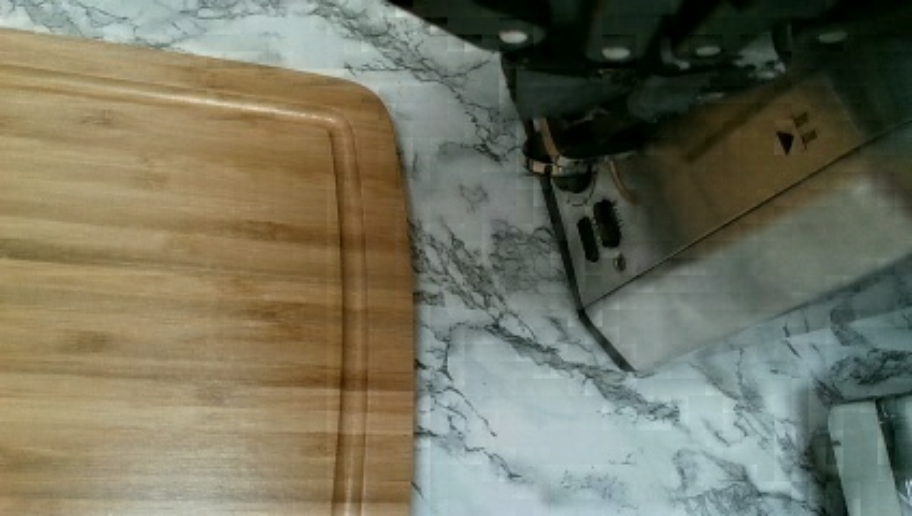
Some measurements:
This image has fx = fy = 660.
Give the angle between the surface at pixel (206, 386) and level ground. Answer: 1°
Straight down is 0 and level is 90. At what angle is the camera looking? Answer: 21°
